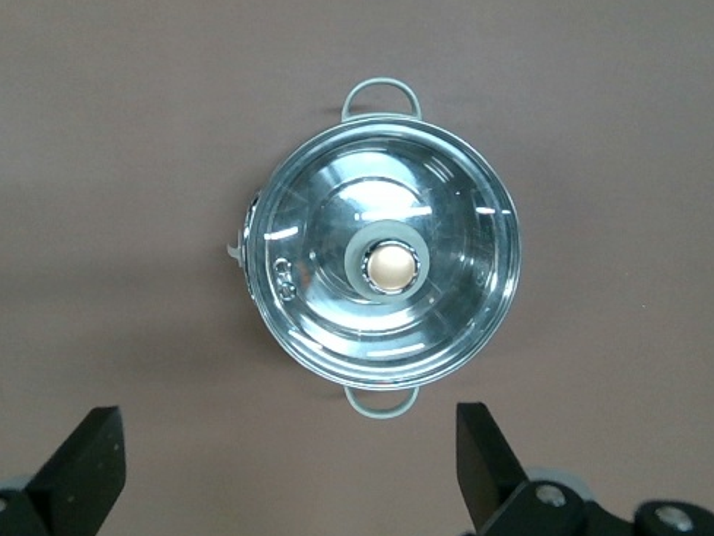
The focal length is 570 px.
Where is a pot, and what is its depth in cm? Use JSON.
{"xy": [377, 253], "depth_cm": 45.0}
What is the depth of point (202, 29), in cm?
60.6
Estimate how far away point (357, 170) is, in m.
0.583
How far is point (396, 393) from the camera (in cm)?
63.1
